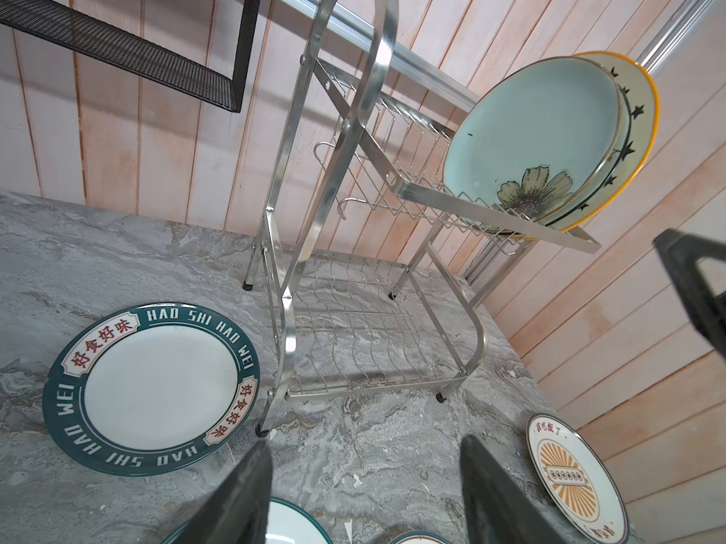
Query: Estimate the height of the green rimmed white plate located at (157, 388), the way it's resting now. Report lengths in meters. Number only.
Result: 0.02
